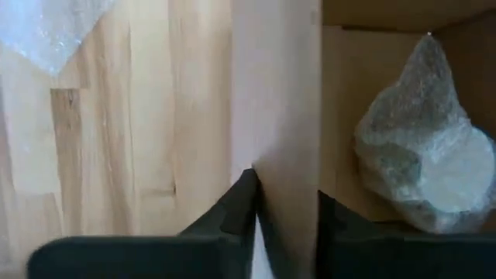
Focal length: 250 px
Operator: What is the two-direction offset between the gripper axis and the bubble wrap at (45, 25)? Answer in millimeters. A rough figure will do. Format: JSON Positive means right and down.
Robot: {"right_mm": -224, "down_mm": -77}
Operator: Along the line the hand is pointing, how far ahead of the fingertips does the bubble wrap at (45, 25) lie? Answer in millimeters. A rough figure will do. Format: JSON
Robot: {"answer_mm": 195}
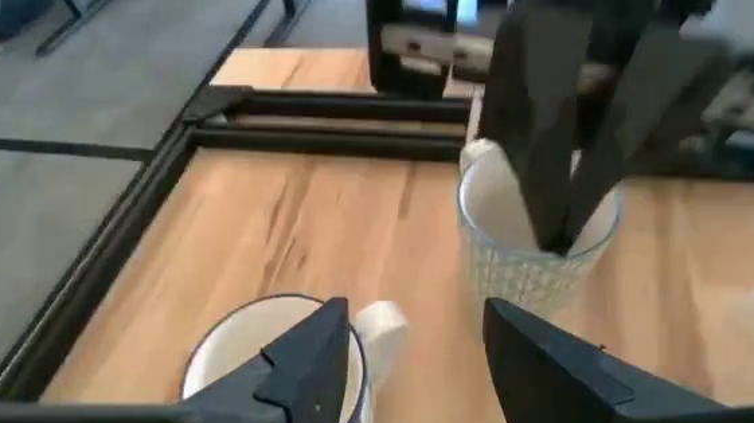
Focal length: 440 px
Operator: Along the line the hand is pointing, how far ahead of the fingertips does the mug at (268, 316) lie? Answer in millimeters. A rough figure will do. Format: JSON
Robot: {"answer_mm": 110}
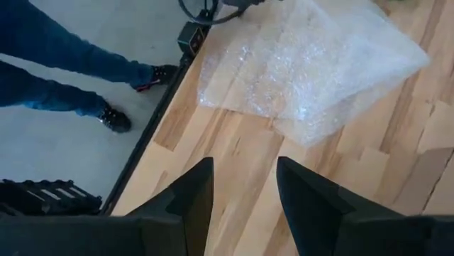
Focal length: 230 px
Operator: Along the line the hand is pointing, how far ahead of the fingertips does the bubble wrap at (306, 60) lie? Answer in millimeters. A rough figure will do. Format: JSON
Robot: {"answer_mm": 370}
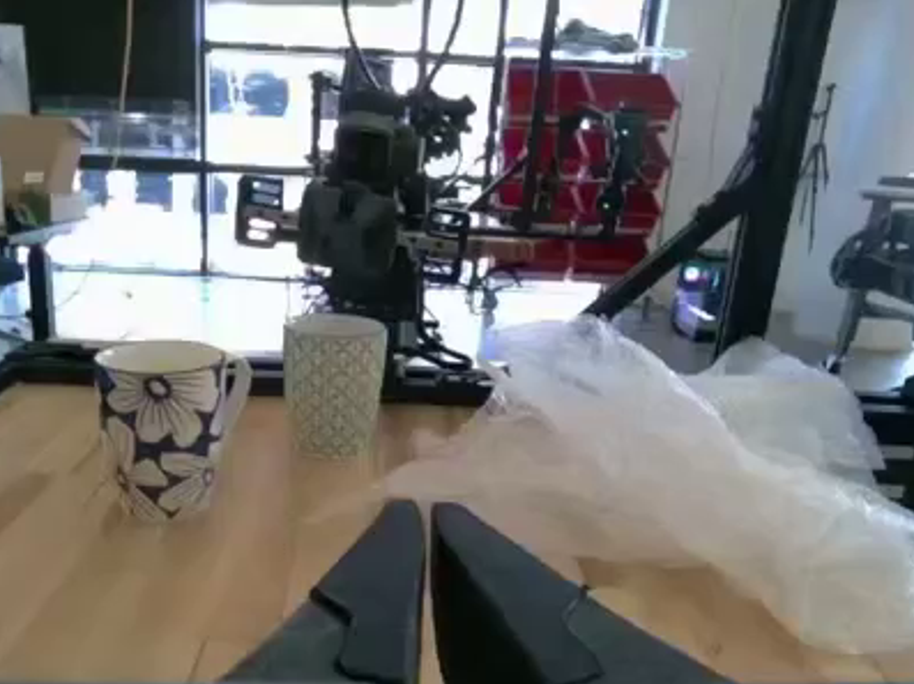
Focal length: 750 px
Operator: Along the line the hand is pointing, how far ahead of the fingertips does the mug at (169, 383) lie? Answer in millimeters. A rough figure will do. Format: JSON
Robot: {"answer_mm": 299}
